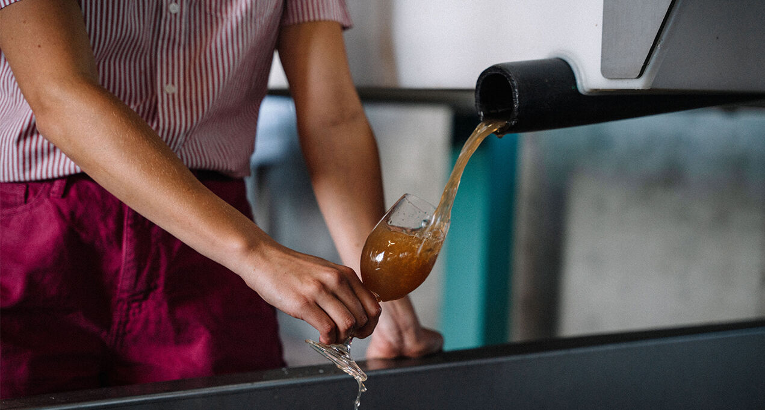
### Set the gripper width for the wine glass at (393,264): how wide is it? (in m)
About 0.066 metres.

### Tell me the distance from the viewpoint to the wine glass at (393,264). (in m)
About 1.068 metres.

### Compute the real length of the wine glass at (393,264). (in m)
About 0.180 metres.

